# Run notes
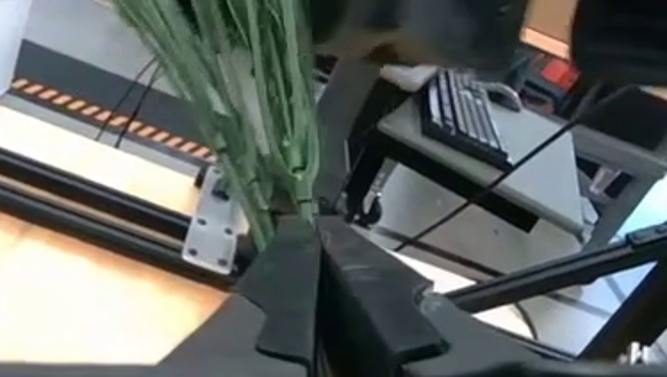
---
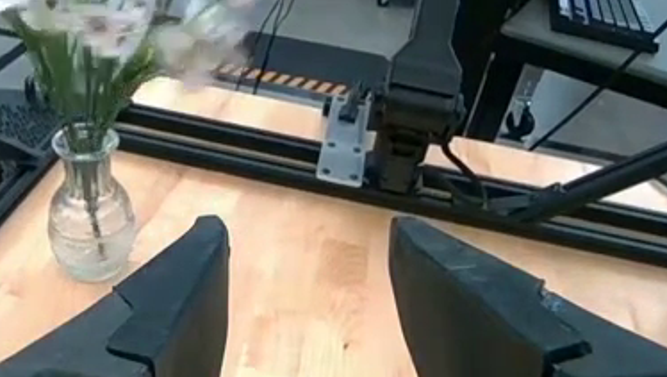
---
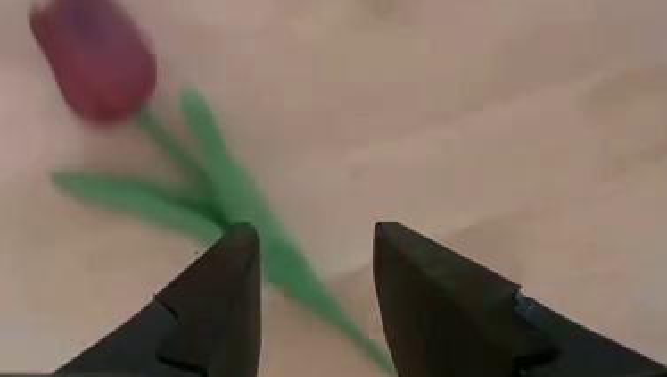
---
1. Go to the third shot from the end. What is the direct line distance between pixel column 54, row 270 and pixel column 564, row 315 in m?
The actual distance between pixel column 54, row 270 and pixel column 564, row 315 is close to 2.37 meters.
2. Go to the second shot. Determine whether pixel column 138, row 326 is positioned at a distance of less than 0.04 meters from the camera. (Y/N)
N
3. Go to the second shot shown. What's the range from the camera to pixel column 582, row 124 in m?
The picture puts pixel column 582, row 124 at a depth of 2.56 meters.
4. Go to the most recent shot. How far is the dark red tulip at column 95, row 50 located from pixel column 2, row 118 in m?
The real-world distance between the dark red tulip at column 95, row 50 and pixel column 2, row 118 is approximately 0.05 meters.
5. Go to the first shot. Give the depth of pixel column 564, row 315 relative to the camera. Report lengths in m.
Judging by eye, pixel column 564, row 315 is 2.51 meters from the camera.
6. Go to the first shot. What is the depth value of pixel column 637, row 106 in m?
Pixel column 637, row 106 is at a depth of 2.88 meters.
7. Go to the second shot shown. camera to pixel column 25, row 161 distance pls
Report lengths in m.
The distance between the lens and pixel column 25, row 161 is 0.56 meters.
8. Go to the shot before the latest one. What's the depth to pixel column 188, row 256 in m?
Pixel column 188, row 256 is at a depth of 0.08 meters.
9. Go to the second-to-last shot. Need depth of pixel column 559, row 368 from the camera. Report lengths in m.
The camera is separated from pixel column 559, row 368 by 0.06 meters.
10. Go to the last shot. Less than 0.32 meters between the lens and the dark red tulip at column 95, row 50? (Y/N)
Y
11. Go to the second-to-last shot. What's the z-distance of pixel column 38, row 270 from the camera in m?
The estimated depth of pixel column 38, row 270 from the camera is 0.49 meters.
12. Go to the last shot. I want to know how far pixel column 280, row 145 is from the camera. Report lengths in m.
The depth of pixel column 280, row 145 is 0.22 meters.
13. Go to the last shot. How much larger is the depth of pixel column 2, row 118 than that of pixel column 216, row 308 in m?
The difference in camera distance, pixel column 2, row 118 minus pixel column 216, row 308, is 0.11 meters.
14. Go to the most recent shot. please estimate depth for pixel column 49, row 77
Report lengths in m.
The z-distance from the camera to pixel column 49, row 77 is 0.19 meters.
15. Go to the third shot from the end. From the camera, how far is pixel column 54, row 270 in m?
The range from the camera to pixel column 54, row 270 is 0.50 meters.
